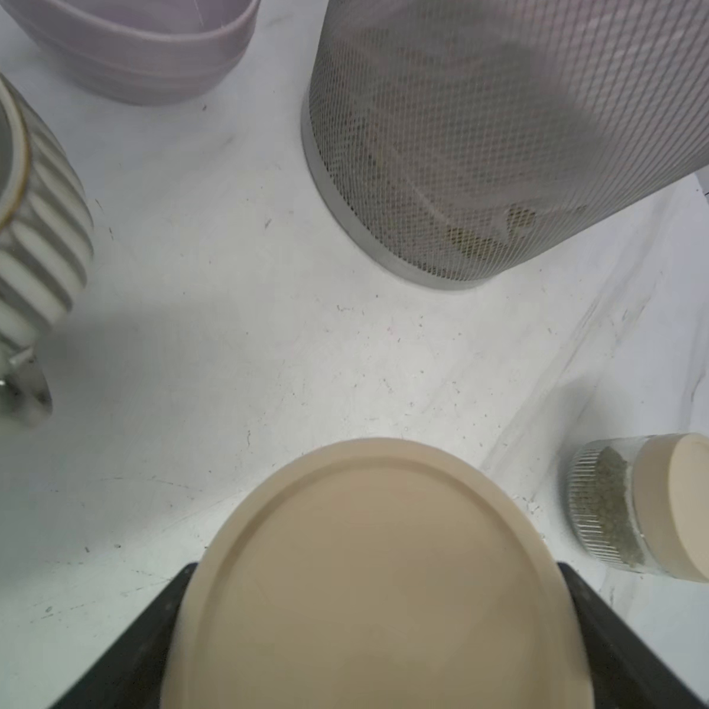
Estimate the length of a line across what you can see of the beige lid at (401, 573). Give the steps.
Real size ≈ 7.4 cm
Opposite edges: (194, 573), (560, 573)
Apparent size = 560 - 194 = 366 px
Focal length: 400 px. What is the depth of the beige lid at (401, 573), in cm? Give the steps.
Distance = focal length * real size / apparent size = 400 * 7.4 / 366 = 8.1 cm
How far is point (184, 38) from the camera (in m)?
0.170
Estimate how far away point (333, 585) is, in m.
0.083
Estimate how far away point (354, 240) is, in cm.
25.4
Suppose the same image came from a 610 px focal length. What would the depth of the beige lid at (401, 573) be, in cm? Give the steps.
Distance = focal length * real size / apparent size = 610 * 7.4 / 366 = 12.3 cm
